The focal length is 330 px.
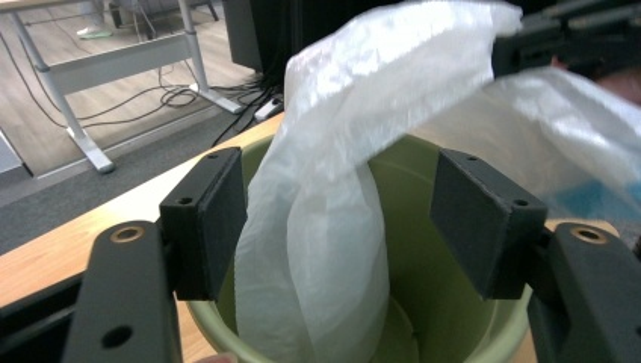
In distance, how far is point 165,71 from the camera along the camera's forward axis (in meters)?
2.36

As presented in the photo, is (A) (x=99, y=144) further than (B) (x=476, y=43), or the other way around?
(A) (x=99, y=144)

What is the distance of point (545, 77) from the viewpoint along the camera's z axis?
0.16m

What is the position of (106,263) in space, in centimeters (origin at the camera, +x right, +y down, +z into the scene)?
(-4.0, 1.6, 6.2)

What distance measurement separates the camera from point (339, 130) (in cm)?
16.0

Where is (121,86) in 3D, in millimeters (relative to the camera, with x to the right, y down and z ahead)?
(-1326, -631, 2186)

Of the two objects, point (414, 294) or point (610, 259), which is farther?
point (414, 294)

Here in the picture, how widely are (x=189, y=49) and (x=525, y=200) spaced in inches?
84.54

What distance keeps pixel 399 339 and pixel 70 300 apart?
1.066 feet

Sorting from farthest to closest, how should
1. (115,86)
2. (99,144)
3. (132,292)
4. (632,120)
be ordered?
(115,86)
(99,144)
(632,120)
(132,292)

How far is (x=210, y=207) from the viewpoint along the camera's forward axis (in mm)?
78

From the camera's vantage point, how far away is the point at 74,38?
9.453ft

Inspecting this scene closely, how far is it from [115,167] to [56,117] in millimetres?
710

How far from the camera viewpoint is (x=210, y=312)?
160mm

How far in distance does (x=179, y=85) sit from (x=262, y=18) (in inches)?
32.29

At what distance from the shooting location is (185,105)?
200.1 cm

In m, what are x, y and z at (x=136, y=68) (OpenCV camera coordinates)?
(-0.977, -0.601, 1.745)

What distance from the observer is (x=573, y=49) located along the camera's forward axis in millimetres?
160

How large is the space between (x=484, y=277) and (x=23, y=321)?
9.9 centimetres

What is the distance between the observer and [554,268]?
0.07 metres

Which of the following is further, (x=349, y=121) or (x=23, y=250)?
(x=23, y=250)

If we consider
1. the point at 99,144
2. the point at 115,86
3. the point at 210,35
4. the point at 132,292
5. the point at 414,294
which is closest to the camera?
the point at 132,292

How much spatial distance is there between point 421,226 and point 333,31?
1.50 metres
